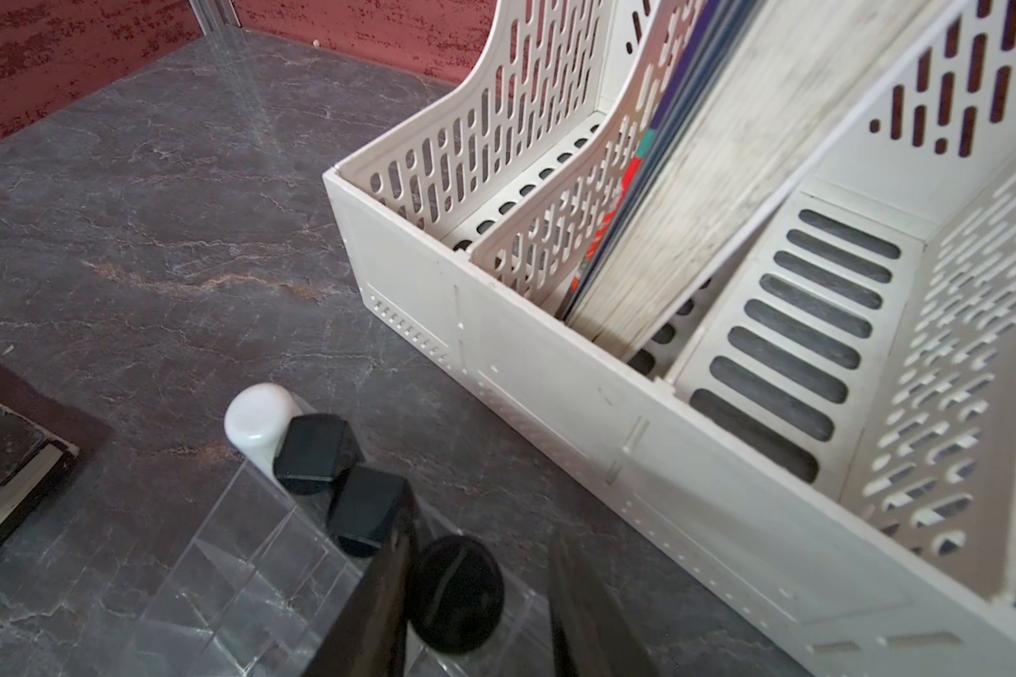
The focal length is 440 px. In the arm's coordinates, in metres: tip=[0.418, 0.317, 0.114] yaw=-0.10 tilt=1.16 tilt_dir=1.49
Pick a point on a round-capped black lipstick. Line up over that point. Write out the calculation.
Round-capped black lipstick: pixel (456, 594)
Going straight down, the gripper lands at: (475, 563)
Offset right in the image ~ -0.002 m
Offset up in the image ~ -0.007 m
Image right, in the arm's axes = (cos(yaw), sin(yaw)) = (cos(-0.10), sin(-0.10)) = (0.995, -0.100)
Image up, in the arm's axes = (-sin(yaw), cos(yaw)) = (0.100, 0.995)
Move = offset right * image right + offset up * image up = -0.002 * (0.995, -0.100) + (-0.007) * (0.100, 0.995) = (-0.003, -0.007) m
New position = tip + move = (0.418, 0.317) + (-0.003, -0.007) = (0.415, 0.310) m
Length of the move = sqrt((-0.003)**2 + (-0.007)**2) = 0.008 m
Lined up before the move (within 0.02 m)? 0.008 < 0.02, so yes
